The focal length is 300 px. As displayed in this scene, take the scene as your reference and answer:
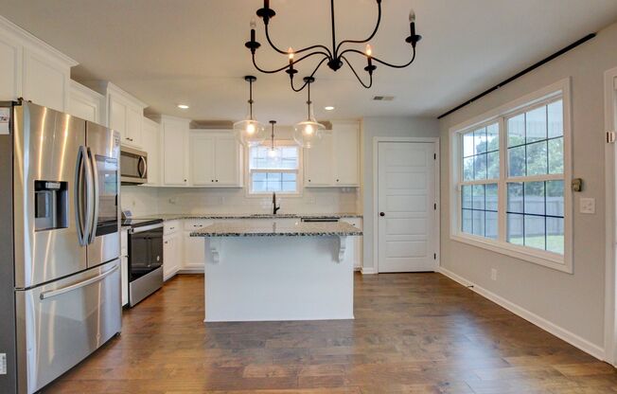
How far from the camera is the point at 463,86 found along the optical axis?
3.31 metres

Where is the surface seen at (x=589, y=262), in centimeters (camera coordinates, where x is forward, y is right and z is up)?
(228, 214, -50)

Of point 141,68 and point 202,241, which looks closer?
point 141,68

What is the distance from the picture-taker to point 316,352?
2277mm

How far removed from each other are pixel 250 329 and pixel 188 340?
0.51m

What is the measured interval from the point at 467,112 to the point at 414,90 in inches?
37.3

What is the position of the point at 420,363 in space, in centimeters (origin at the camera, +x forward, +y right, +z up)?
(214, 80, -119)

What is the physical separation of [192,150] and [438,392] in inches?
174

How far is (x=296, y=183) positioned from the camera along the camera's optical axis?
5184 millimetres

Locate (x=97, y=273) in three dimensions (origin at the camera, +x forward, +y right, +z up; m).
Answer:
(2.29, -1.61, -0.58)

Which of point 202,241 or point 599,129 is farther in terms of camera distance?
point 202,241

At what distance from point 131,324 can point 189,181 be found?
243 centimetres

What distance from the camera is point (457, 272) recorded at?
162 inches

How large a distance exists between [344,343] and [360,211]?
2.54 meters

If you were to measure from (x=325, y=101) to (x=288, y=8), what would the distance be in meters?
1.88

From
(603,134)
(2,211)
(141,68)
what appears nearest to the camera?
(2,211)

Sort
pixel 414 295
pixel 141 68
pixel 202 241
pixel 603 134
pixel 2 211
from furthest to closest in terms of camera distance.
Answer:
pixel 202 241
pixel 414 295
pixel 141 68
pixel 603 134
pixel 2 211

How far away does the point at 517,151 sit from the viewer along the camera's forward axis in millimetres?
3117

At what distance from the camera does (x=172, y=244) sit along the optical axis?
4.24 m

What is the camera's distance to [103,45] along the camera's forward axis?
2.41 m

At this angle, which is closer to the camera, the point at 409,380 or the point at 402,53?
the point at 409,380

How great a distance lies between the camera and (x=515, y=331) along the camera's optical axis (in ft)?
8.63

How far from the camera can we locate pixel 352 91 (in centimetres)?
341
